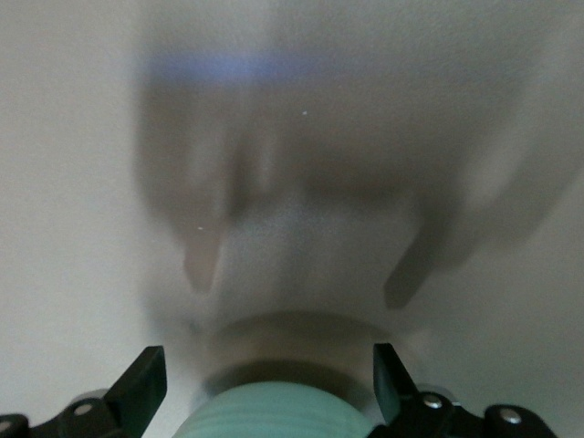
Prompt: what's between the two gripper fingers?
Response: a rounded pale green object

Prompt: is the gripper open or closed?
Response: open, fingers apart

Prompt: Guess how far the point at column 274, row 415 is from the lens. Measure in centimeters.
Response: 15.4

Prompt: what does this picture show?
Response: a close view of a pale, plain surface with blurry dark shadows and a faint blue streak, with two black gripper fingers and a rounded pale green object at the bottom edge.

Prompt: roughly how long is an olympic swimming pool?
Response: 50 metres

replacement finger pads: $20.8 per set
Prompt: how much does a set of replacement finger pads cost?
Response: $20.8

